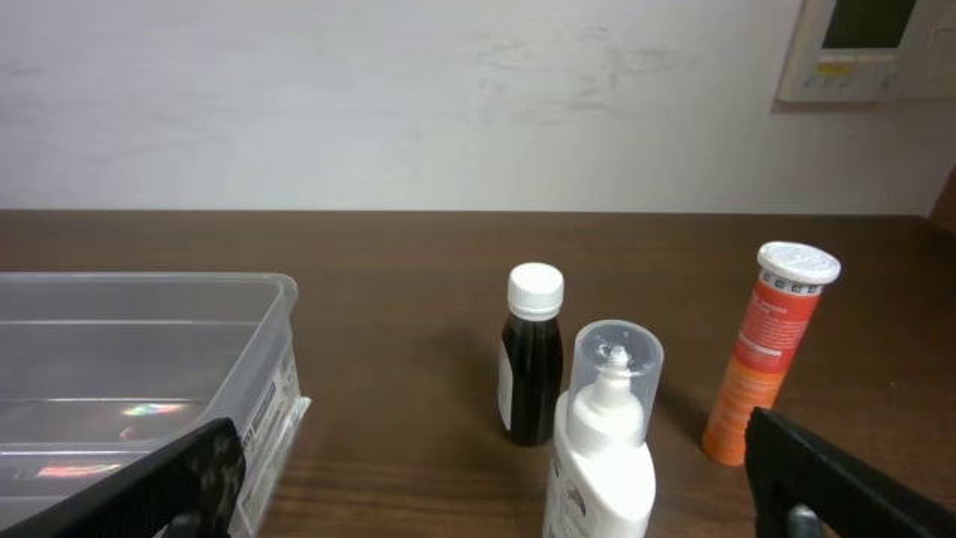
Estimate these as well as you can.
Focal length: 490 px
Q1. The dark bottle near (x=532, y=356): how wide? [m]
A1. About 0.035 meters, judging by the image.

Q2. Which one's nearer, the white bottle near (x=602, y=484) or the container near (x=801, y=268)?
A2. The white bottle is nearer.

